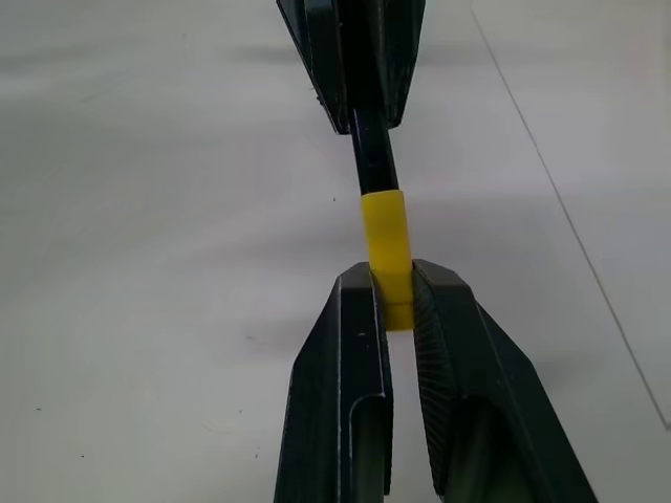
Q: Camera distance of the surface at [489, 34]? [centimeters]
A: 32.5 centimeters
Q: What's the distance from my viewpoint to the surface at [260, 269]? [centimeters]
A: 19.5 centimeters
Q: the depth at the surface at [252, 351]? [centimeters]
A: 17.8 centimeters
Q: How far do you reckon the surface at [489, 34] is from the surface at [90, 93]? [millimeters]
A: 289 millimeters
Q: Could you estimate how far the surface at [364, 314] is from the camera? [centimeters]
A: 7.1 centimeters
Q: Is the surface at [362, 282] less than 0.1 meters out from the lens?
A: yes
